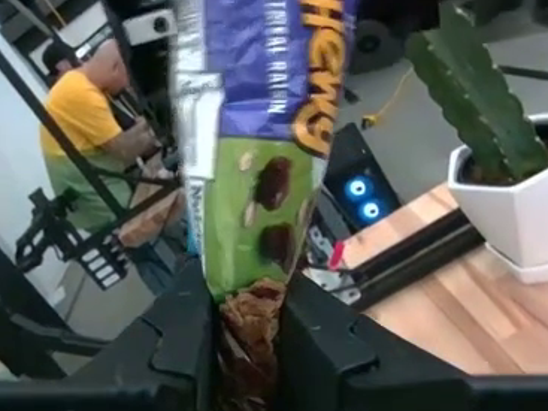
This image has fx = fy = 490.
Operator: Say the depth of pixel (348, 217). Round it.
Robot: About 209 centimeters.
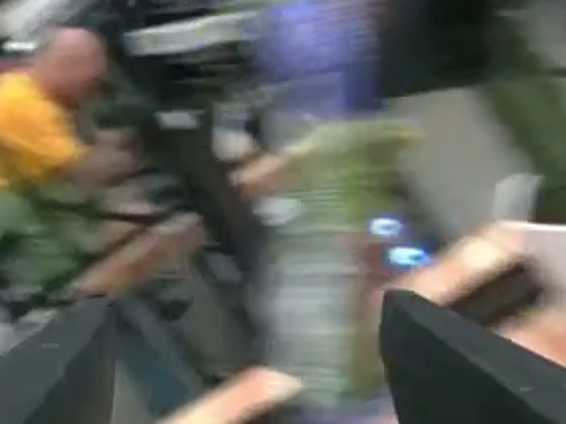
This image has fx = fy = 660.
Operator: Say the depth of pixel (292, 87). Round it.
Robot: About 17 centimeters.
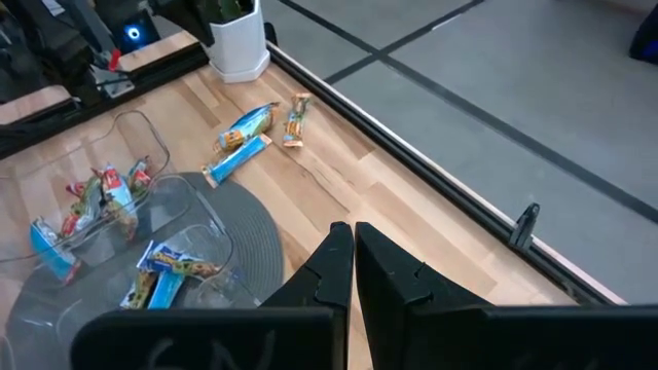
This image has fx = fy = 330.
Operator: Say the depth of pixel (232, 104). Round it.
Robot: About 68 centimeters.
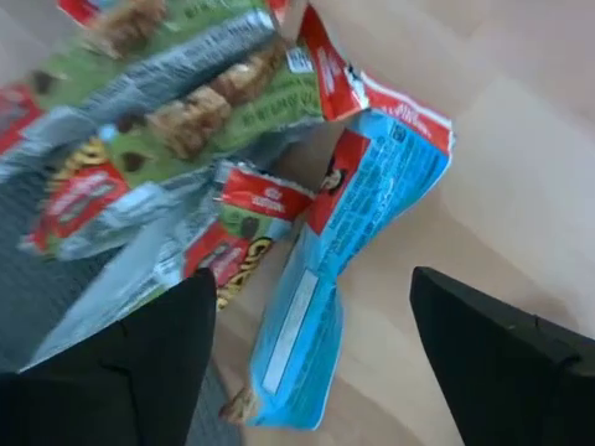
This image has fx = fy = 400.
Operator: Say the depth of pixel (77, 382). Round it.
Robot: About 5 centimeters.
